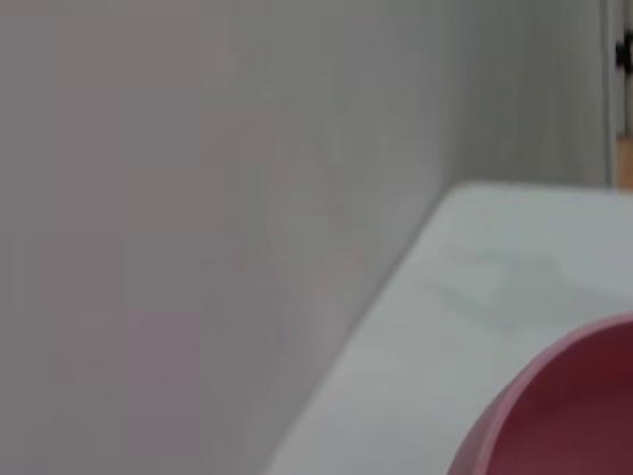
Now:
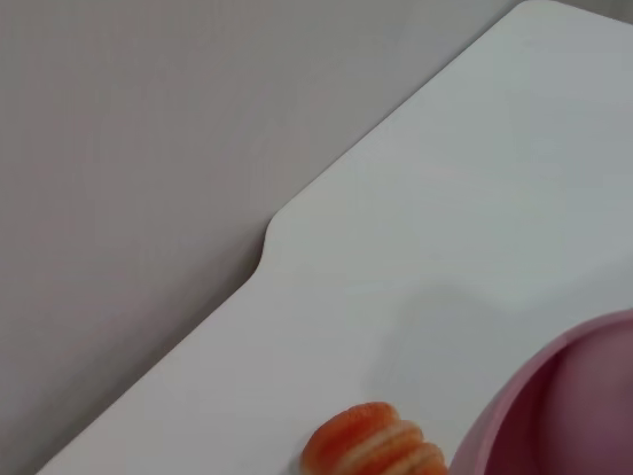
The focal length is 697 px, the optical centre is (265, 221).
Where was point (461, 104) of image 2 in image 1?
[408, 322]
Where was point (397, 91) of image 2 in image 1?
[342, 327]
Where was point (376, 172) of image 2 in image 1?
[339, 419]
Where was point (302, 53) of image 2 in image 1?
[218, 339]
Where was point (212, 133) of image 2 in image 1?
[143, 450]
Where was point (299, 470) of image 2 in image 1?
out of view
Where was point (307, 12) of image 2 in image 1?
[211, 303]
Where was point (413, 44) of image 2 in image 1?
[341, 282]
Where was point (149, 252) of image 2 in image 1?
out of view
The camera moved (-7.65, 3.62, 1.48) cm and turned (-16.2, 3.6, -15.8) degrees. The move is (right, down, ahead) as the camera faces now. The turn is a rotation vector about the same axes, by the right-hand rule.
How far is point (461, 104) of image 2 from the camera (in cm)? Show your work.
Match in image 1: (408, 322)
Lens distortion: small
Corrected for the turn = (408, 322) rotated by (16.2, -3.6, 15.8) degrees = (357, 155)
Shift in x = 357 − 461 = -104 px
Pixels from centre = 357 − 265 = 92 px
Depth = (focal length × move right − pixels from centre × move ahead) ÷ shift = (697 × (-7.65) − 92 × 1.48) ÷ (-104) = (-5332.05 − 136.16) ÷ (-104) = -5468.21 ÷ (-104) = 52.6 cm
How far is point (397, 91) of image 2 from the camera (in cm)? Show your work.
Match in image 1: (342, 327)
Lens distortion: small
Corrected for the turn = (342, 327) rotated by (16.2, -3.6, 15.8) degrees = (293, 142)
Shift in x = 293 − 397 = -104 px
Pixels from centre = 293 − 265 = 28 px
Depth = (focal length × move right − pixels from centre × move ahead) ÷ shift = (697 × (-7.65) − 28 × 1.48) ÷ (-104) = (-5332.05 − 41.44) ÷ (-104) = -5373.49 ÷ (-104) = 51.7 cm
